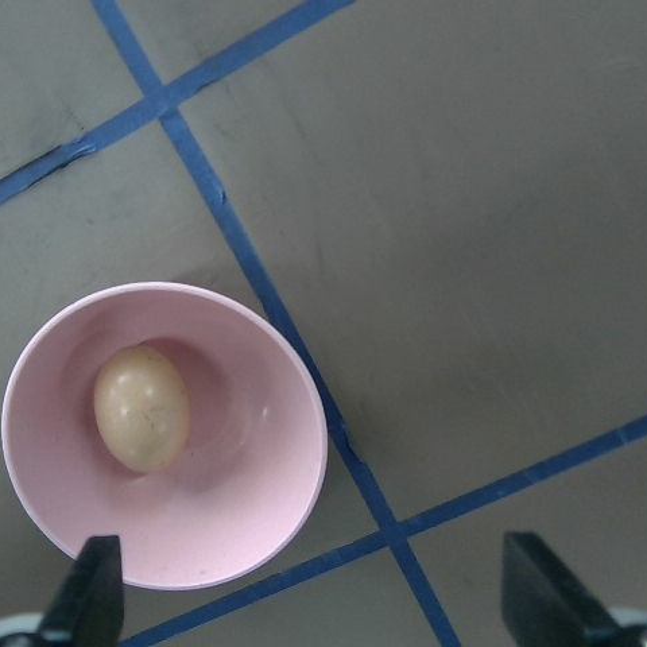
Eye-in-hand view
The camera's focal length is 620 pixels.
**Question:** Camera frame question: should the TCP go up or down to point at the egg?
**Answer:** up

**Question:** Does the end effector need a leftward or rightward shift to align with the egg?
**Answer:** left

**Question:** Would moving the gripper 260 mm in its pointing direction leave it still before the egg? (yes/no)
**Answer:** no

